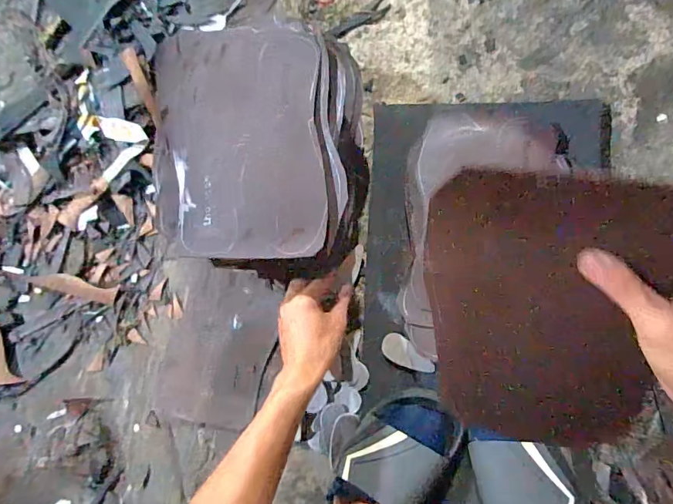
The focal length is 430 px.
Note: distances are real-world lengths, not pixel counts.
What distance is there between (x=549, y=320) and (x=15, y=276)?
826mm

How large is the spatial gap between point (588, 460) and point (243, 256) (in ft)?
1.490

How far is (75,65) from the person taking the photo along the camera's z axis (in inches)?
28.53

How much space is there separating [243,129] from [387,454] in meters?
0.408

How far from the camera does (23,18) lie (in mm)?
742

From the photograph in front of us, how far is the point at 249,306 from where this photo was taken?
0.605 m

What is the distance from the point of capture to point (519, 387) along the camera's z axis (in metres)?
0.494

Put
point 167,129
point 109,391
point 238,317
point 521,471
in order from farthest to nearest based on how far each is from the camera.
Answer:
point 109,391 → point 238,317 → point 167,129 → point 521,471

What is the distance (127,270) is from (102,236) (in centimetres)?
6.9

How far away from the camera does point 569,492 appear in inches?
17.58

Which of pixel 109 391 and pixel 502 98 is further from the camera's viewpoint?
pixel 109 391

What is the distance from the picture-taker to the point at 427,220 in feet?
1.808

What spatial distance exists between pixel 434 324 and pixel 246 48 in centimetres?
40.4

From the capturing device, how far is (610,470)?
471 millimetres

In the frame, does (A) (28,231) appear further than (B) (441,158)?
Yes

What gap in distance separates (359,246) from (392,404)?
0.680 feet

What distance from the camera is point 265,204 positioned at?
490 millimetres

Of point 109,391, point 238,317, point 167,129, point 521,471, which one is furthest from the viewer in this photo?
point 109,391

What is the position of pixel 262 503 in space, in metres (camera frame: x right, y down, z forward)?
(-0.066, 0.230, 0.397)

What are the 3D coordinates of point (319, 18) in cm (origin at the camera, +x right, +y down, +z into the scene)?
(-2.4, -34.4, 63.4)

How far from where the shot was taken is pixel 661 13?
53.2 centimetres

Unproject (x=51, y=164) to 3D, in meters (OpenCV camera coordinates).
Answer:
(-0.468, -0.145, 0.743)

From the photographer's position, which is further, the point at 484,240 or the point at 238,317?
the point at 238,317
